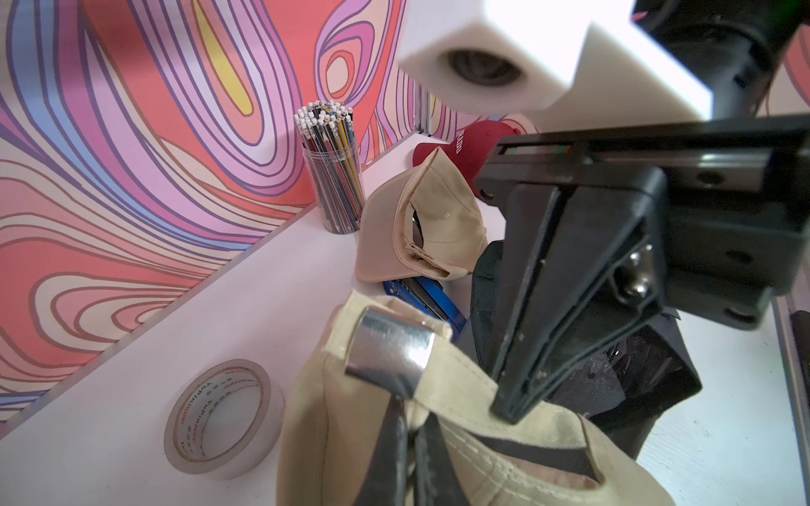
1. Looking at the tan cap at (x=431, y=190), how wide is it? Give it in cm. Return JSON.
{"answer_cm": 20}
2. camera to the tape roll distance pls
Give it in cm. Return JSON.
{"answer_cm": 32}
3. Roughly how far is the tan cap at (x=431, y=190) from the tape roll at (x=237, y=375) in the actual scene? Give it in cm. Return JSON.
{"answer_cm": 35}
